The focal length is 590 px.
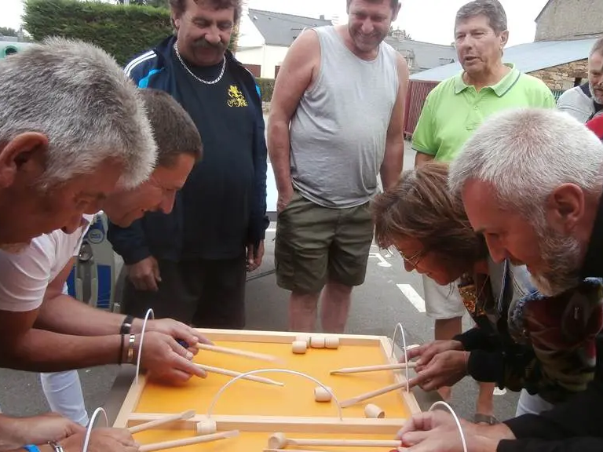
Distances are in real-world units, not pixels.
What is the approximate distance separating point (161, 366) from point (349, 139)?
1.49 meters

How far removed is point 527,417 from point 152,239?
1548 millimetres

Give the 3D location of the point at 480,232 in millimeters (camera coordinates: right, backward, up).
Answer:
(415, -1365, -15)

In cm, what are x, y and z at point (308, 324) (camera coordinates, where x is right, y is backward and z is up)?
(3, -289, -48)

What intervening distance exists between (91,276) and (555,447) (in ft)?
9.22

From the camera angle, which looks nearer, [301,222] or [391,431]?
[391,431]

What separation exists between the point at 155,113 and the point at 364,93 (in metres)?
1.28

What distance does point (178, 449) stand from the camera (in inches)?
51.6

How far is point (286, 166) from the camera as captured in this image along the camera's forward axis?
2799mm

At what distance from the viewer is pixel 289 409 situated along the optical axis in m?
1.50

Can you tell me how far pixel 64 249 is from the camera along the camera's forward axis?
165 cm

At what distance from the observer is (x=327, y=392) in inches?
60.6

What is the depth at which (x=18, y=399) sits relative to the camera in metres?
2.96

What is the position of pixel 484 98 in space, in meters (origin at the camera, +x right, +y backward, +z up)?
(0.87, -2.79, 0.61)

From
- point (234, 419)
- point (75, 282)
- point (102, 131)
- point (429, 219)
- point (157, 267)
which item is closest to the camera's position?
point (102, 131)

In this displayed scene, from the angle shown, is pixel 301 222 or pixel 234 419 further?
pixel 301 222

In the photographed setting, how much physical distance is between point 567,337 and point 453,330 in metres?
1.43

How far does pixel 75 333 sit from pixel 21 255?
471 millimetres

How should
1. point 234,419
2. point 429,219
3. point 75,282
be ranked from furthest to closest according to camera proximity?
1. point 75,282
2. point 429,219
3. point 234,419

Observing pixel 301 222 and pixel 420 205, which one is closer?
pixel 420 205

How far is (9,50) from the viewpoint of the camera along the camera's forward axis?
5.54 metres

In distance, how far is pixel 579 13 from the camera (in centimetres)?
1925

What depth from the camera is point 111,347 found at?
1.66m
